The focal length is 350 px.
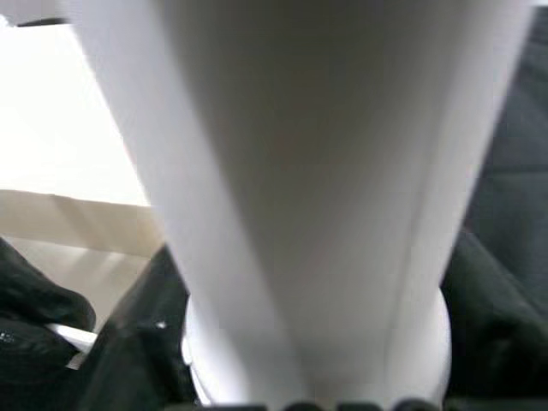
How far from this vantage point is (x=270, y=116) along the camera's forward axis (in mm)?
46

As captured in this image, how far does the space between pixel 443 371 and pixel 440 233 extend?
0.085 ft

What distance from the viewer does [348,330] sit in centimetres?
6.5

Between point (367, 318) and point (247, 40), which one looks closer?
point (247, 40)

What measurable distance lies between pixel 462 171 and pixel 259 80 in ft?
0.119

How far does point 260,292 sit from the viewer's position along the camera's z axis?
0.061 metres

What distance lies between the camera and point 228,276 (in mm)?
63

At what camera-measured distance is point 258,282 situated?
6.0 centimetres

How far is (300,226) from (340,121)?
17 millimetres

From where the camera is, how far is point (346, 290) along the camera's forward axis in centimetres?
6.0

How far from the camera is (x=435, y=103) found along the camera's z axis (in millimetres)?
47

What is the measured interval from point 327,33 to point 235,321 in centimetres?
5.2

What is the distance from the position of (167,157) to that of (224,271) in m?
0.023

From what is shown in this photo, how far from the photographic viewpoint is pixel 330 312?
2.46 inches

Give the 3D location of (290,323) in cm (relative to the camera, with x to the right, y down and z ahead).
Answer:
(0.3, 2.2, 6.4)

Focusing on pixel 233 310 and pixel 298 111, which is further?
pixel 233 310

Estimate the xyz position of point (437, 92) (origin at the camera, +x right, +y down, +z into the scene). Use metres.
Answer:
(0.022, -0.015, 0.046)

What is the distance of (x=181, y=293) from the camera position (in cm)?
7.1

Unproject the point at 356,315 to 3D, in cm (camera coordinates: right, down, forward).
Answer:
(1.5, 2.1, 6.3)

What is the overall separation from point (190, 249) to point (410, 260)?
0.040 m

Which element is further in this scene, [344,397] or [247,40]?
[344,397]
